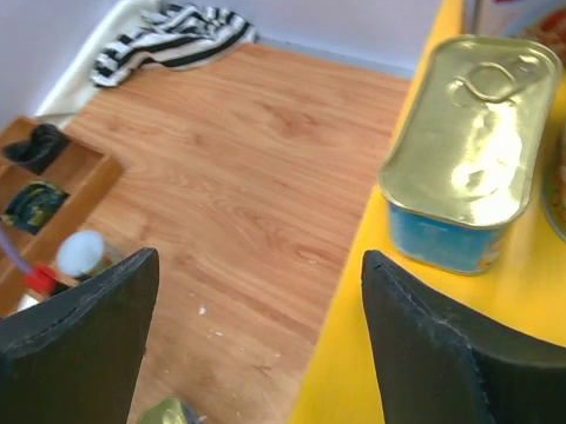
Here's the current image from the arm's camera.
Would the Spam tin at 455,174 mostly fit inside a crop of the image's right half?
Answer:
Yes.
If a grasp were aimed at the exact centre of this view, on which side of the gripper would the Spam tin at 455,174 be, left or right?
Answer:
Right.
